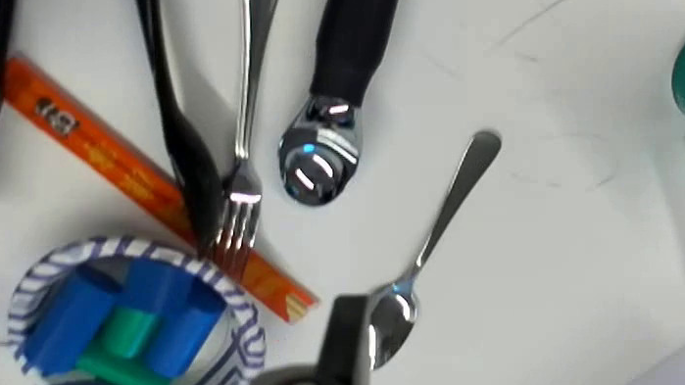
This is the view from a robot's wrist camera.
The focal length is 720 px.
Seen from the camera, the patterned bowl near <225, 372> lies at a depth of 18.7 inches.
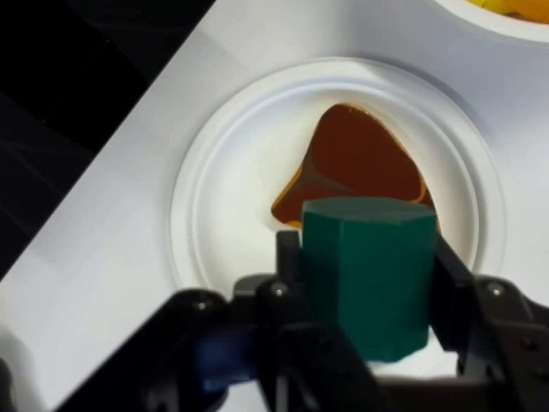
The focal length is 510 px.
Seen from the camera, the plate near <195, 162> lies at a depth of 9.5 inches.
